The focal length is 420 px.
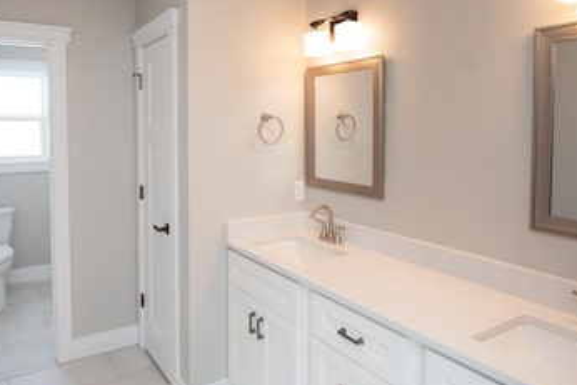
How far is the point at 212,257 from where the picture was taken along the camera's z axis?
2.36 m

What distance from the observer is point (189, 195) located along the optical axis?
2.22m

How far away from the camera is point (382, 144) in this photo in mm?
2214

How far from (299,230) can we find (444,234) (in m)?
0.88

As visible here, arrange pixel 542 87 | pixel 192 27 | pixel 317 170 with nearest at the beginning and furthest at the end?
pixel 542 87
pixel 192 27
pixel 317 170

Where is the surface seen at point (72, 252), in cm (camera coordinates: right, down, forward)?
(-148, 40, 270)

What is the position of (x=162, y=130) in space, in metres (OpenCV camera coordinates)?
(-0.78, -0.39, 2.43)

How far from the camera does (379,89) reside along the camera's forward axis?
2.17 meters

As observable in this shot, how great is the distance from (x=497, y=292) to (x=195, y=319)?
1463 mm

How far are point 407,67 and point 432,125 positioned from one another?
32 cm

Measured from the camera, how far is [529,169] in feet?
5.68

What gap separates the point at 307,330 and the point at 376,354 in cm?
39

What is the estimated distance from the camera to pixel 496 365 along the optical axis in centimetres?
128

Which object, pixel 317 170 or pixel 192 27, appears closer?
pixel 192 27

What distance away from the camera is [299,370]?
2.01 m

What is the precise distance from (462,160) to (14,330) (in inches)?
131

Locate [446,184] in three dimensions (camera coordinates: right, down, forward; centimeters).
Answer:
(68, -6, 199)

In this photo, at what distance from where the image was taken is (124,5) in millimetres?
2648

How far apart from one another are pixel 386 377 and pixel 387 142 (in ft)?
3.61

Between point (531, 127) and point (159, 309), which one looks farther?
point (159, 309)

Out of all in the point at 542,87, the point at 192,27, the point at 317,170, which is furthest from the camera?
the point at 317,170

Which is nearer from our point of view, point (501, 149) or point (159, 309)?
point (501, 149)

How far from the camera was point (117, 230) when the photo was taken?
2876 mm
